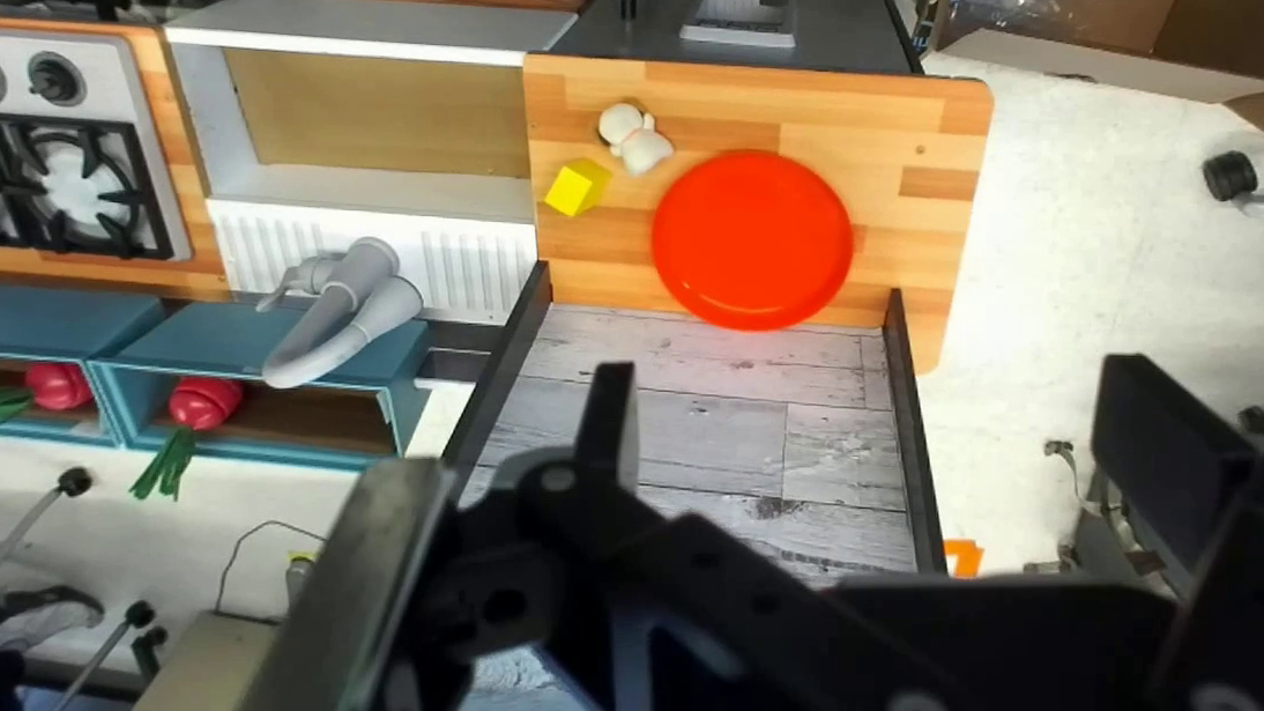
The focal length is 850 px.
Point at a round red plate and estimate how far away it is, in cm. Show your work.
Position in the image: (753, 239)
Edges: (651, 241), (854, 241)
Apparent span = 854 − 651 = 203 px
Physical span ≈ 18.3 cm
Distance = focal length × physical span ÷ apparent span = 850 × 18.3 ÷ 203 = 76.6 cm
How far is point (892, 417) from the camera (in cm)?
69.4
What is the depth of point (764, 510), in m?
0.609
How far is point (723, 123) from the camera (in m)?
0.719
